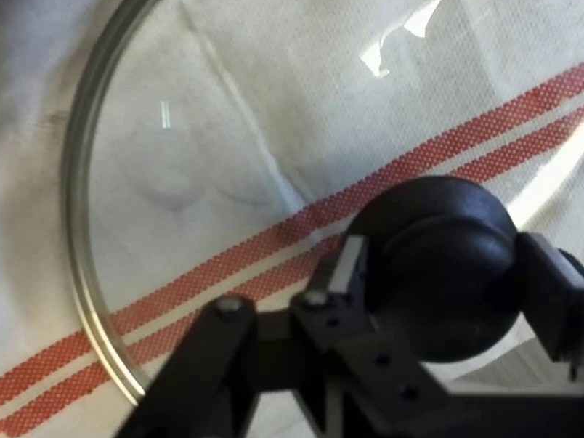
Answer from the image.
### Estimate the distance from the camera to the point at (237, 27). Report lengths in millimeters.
178

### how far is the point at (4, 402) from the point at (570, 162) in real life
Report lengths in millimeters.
235

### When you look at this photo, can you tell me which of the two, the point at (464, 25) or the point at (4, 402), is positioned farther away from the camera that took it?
point at (4, 402)

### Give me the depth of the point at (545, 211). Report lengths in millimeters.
194

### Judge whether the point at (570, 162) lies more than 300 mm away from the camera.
no

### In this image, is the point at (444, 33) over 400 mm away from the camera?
no

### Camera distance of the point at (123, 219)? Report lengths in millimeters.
199

